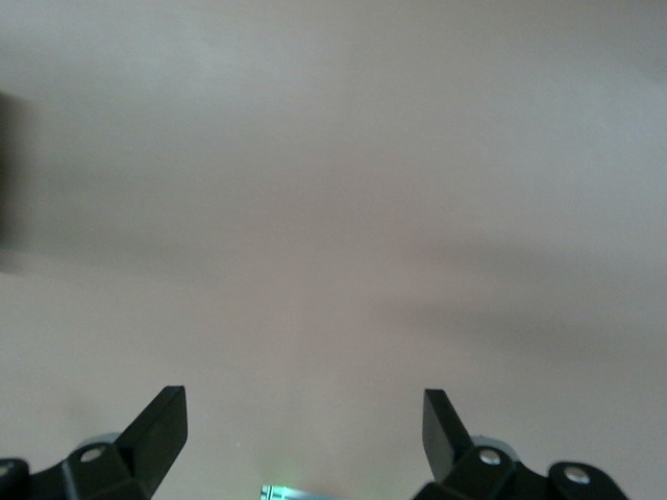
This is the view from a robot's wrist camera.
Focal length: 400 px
- the spot at pixel <386, 188> camera distance: 0.517 m
- 3D distance between the spot at pixel <417, 464> and the table at pixel <302, 401>: 0.207 m
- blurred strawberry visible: no
